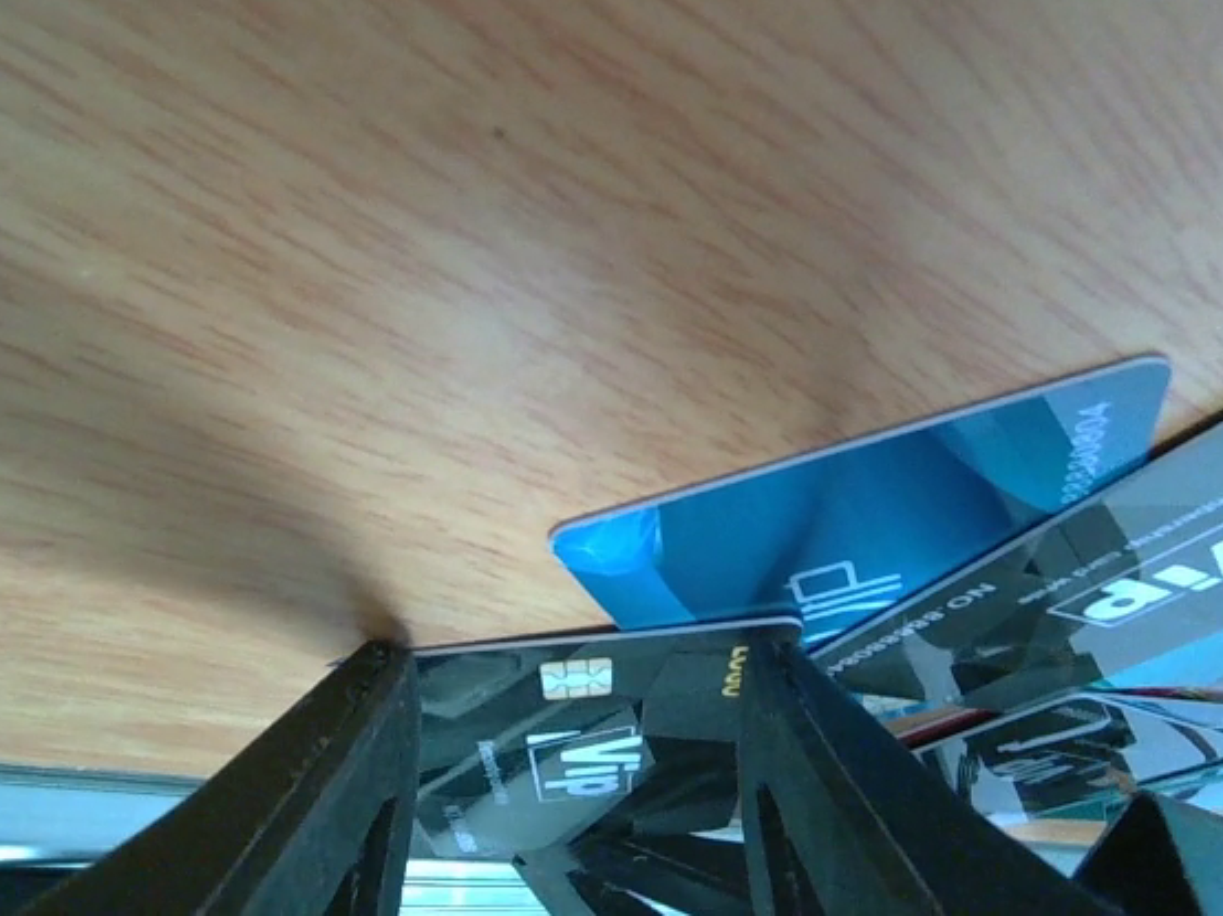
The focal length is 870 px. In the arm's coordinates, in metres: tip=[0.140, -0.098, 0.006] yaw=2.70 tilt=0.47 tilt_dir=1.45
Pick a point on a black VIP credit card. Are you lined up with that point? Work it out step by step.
Black VIP credit card: pixel (552, 733)
Where the gripper would land: (574, 651)
Gap right in the picture: about -0.004 m
Gap up in the picture: about -0.027 m
Picture right, in the arm's axes = (cos(yaw), sin(yaw)) = (cos(2.70), sin(2.70)) = (-0.904, 0.427)
Picture up, in the arm's axes = (-sin(yaw), cos(yaw)) = (-0.427, -0.904)
Move = gap right * picture right + gap up * picture up = -0.004 * (-0.904, 0.427) + (-0.027) * (-0.427, -0.904) = (0.015, 0.023) m
Target = tip + move = (0.140, -0.098) + (0.015, 0.023) = (0.155, -0.075) m
Length of the move = sqrt(0.015^2 + 0.023^2) = 0.027 m
Lined up (within 0.02 m)? 0.027 >= 0.02, so no
